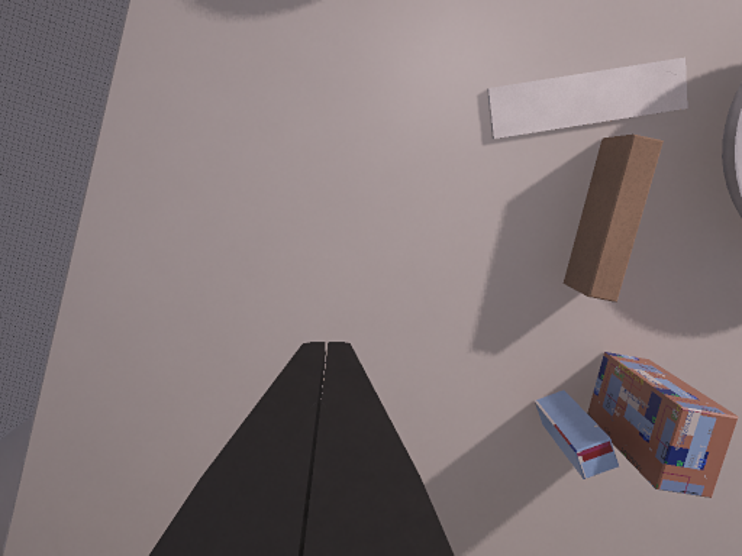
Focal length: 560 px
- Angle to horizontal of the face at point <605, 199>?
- 90 deg
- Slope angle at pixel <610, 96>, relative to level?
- 0 deg
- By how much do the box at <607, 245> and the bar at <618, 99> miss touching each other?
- 0.3 inches
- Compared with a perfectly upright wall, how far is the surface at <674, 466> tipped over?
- 90 deg
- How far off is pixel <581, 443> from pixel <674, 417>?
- 1.7 inches
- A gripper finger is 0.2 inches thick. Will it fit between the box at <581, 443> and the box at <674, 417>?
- yes
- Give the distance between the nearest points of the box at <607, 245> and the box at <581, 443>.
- 2.4 inches
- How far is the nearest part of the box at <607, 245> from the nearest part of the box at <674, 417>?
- 1.5 inches
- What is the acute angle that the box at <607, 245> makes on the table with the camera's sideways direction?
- 79 deg
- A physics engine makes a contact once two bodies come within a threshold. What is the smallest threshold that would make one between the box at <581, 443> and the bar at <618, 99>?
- 5.8 inches
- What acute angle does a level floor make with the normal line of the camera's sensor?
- 79 deg
